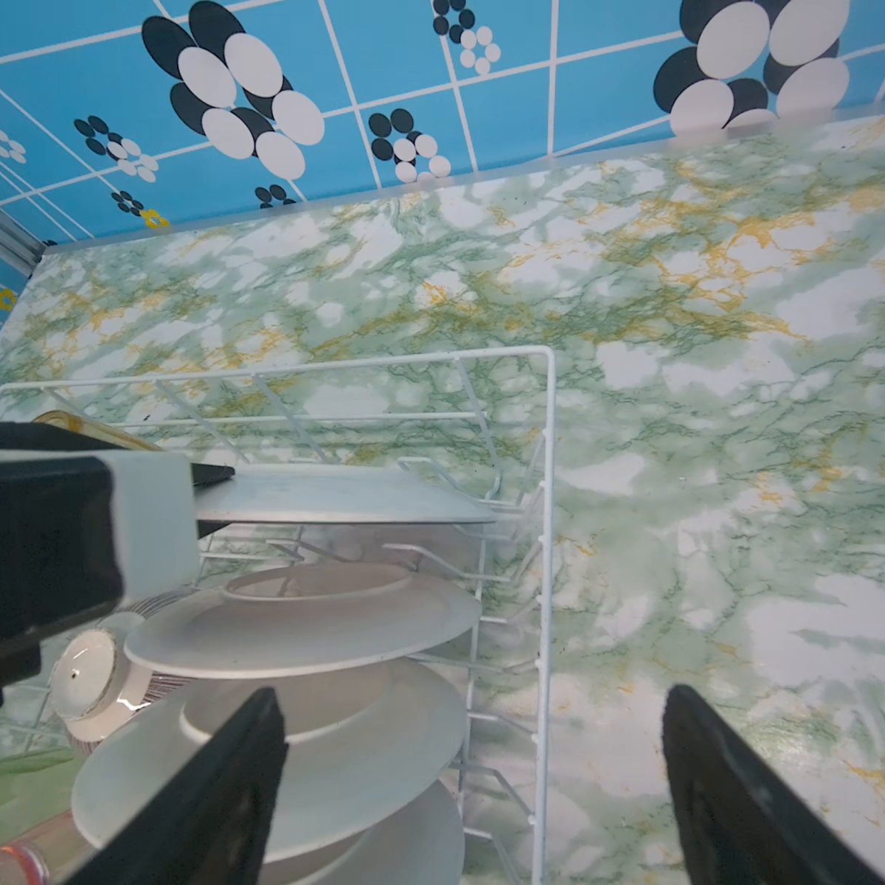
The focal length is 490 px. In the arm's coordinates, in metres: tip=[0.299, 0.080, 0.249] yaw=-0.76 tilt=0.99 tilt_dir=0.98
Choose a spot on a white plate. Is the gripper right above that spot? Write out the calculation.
White plate: pixel (355, 613)
Going straight down, the gripper lands at: (565, 715)
Offset right in the picture ≈ -0.082 m
Offset up in the picture ≈ 0.039 m
Picture right, in the arm's axes = (cos(yaw), sin(yaw)) = (cos(-0.76), sin(-0.76)) = (0.725, -0.689)
Picture up, in the arm's axes = (-sin(yaw), cos(yaw)) = (0.689, 0.725)
Move = offset right × picture right + offset up × picture up = -0.082 × (0.725, -0.689) + 0.039 × (0.689, 0.725) = (-0.033, 0.085) m
Goal = tip + move = (0.299, 0.080) + (-0.033, 0.085) = (0.266, 0.165) m
Distance to move = √((-0.033)² + 0.085²) = 0.091 m
Lined up (within 0.02 m)? 0.091 ≥ 0.02, so no
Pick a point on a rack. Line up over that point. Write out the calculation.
Rack: pixel (478, 440)
Going straight down, the gripper lands at: (565, 715)
Offset right in the picture ≈ -0.050 m
Offset up in the picture ≈ 0.180 m
Picture right, in the arm's axes = (cos(yaw), sin(yaw)) = (cos(-0.76), sin(-0.76)) = (0.725, -0.689)
Picture up, in the arm's axes = (-sin(yaw), cos(yaw)) = (0.689, 0.725)
Move = offset right × picture right + offset up × picture up = -0.050 × (0.725, -0.689) + 0.180 × (0.689, 0.725) = (0.088, 0.165) m
Goal = tip + move = (0.299, 0.080) + (0.088, 0.165) = (0.387, 0.245) m
Distance to move = √(0.088² + 0.165²) = 0.187 m
Lined up before moving (within 0.02 m)? 0.187 ≥ 0.02, so no
